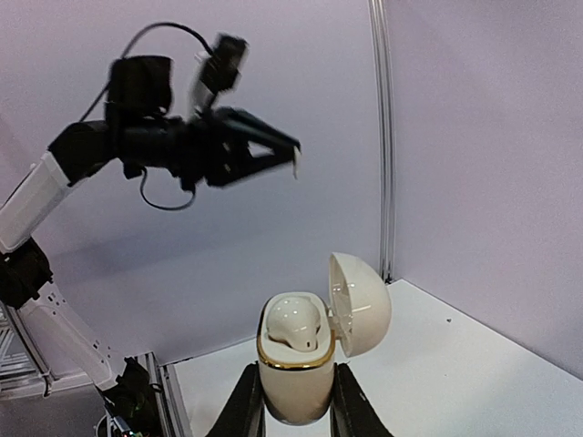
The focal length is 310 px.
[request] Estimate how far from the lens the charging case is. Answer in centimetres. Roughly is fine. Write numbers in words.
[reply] seven centimetres
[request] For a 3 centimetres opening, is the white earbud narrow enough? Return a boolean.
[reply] true
